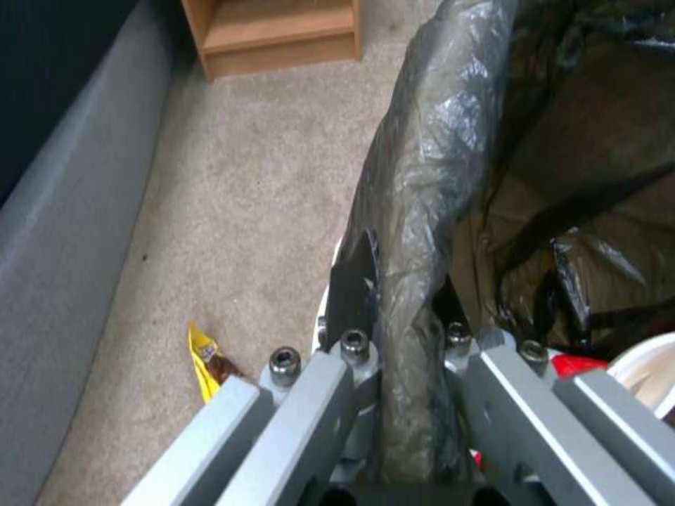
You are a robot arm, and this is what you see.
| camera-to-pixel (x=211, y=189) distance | 669 millimeters |
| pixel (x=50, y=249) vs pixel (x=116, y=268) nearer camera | pixel (x=50, y=249) |
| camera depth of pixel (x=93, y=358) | 526 millimeters |
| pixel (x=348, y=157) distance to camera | 674 millimeters |
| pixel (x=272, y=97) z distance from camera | 797 millimeters |
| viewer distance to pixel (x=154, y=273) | 589 millimeters |
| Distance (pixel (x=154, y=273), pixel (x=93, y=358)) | 131 millimeters |
